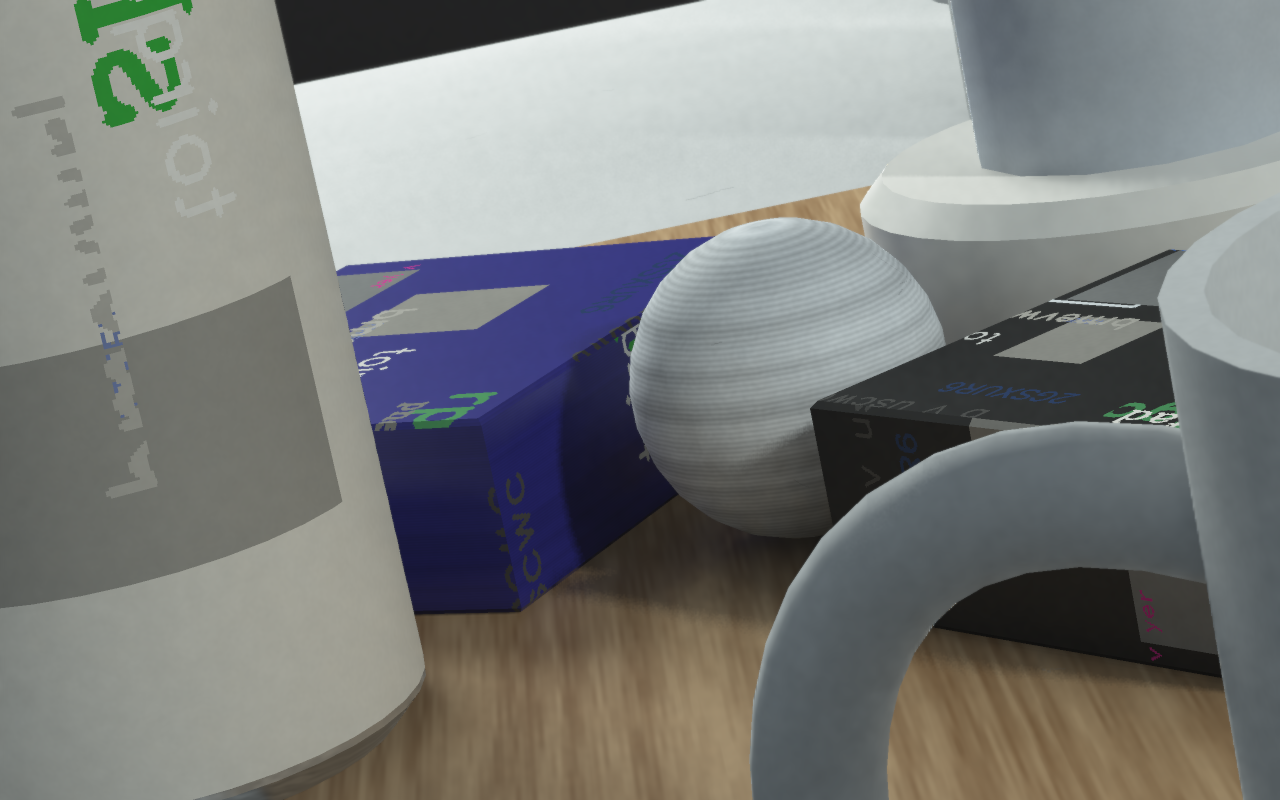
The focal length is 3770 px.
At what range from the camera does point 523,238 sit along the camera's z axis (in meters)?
0.732

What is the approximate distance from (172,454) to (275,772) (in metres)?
0.041

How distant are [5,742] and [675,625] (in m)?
0.090

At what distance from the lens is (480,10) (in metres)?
4.514

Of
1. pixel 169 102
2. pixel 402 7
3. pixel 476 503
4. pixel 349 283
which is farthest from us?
pixel 402 7

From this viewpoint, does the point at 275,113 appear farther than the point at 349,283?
No

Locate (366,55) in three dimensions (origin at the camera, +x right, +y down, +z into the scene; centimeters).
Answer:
(-33.6, -42.3, 462.7)

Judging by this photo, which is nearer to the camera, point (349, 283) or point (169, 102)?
point (169, 102)

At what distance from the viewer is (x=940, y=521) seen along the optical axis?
10.10 inches

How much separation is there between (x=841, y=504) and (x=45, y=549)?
3.91 inches

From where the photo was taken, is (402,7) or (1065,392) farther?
(402,7)

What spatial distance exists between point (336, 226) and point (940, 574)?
0.532 meters

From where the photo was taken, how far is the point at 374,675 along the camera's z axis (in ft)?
1.485

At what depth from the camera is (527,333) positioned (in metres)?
0.534

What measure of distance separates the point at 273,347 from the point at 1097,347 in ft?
0.333

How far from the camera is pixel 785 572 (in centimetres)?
49.4

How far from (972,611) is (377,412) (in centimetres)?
9.6

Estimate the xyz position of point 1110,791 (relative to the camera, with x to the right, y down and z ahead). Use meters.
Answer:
(0.050, 0.041, 0.399)

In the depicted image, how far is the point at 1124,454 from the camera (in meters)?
0.253

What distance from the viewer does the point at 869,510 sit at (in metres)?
0.260

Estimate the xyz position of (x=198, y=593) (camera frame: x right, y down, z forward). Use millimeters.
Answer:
(-51, 22, 435)

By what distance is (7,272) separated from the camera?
0.423 m

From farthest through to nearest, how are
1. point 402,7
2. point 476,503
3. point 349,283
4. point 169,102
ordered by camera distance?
point 402,7 → point 349,283 → point 476,503 → point 169,102
